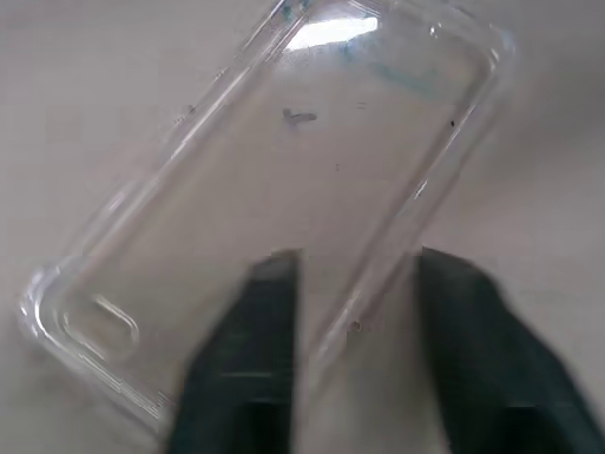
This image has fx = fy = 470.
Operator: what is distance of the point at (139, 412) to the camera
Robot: approx. 9.4 cm
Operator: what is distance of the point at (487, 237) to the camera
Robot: approx. 10.3 cm
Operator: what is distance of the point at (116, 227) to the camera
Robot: approx. 10.8 cm
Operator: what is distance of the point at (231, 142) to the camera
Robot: approx. 11.6 cm
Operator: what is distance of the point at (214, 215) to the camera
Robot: approx. 11.0 cm
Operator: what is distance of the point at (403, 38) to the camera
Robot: approx. 12.4 cm
